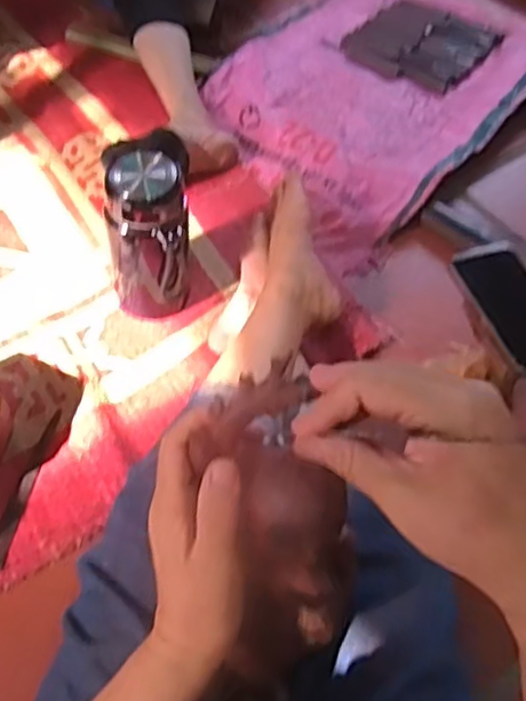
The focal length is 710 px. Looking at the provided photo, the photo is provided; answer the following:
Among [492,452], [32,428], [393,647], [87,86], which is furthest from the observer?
[87,86]

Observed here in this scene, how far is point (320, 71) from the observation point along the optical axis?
1188mm

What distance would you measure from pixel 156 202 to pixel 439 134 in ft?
1.80

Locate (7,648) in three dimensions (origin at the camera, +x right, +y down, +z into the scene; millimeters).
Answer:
(-250, 289, 693)

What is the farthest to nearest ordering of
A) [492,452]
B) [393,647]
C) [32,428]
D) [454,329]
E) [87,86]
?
[87,86] → [454,329] → [32,428] → [393,647] → [492,452]

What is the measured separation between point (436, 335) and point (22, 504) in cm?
54.2

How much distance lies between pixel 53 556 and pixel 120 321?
0.30 m

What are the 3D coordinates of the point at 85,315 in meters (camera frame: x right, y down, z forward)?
(-0.231, -0.047, 0.903)

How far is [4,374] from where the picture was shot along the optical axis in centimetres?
85.2

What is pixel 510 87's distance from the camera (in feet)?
3.84

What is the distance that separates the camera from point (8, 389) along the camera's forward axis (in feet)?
2.76

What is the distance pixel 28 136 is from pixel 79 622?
2.703 feet

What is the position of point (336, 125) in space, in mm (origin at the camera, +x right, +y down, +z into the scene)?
(114, -357, 1113)

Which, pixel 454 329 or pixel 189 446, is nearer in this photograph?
pixel 189 446

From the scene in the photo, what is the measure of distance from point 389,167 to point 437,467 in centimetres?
82.1

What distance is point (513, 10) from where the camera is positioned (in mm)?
1315

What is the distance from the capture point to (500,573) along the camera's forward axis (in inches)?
11.65

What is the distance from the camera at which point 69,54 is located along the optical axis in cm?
122.5

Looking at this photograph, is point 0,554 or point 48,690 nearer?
point 48,690

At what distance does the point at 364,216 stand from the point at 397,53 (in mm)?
422

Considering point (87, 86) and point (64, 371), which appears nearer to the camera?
point (64, 371)

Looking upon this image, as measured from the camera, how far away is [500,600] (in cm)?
30.1

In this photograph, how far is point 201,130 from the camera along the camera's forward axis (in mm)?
1014
